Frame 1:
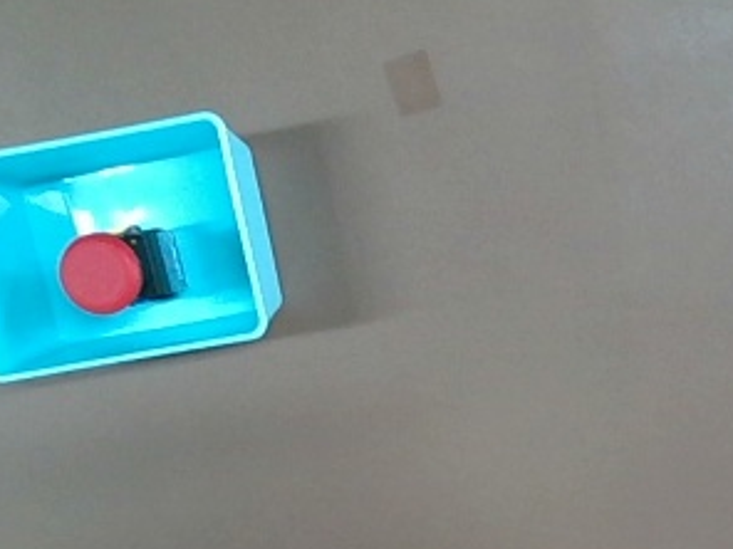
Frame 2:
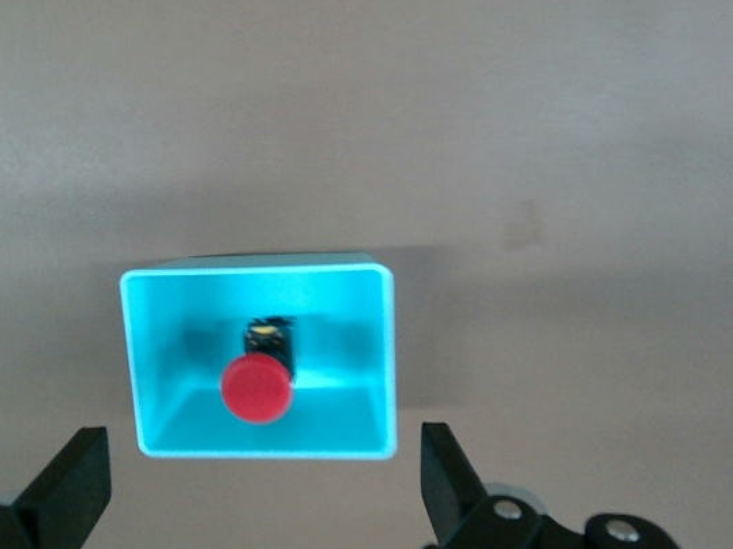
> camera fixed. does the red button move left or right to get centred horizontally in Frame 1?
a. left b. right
b
